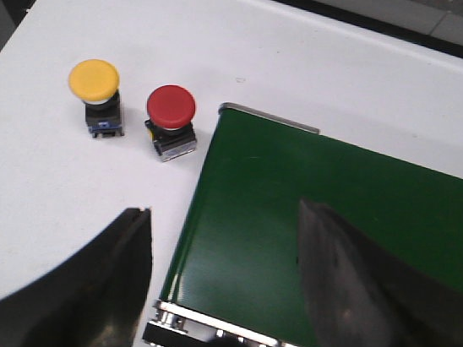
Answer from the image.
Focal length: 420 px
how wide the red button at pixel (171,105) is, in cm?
Around 3.7 cm

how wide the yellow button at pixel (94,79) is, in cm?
Around 3.7 cm

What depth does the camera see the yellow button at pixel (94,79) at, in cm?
Around 32.5 cm

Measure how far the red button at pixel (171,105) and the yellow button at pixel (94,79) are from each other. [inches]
Around 2.5 in

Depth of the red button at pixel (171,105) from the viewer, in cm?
Around 32.2 cm

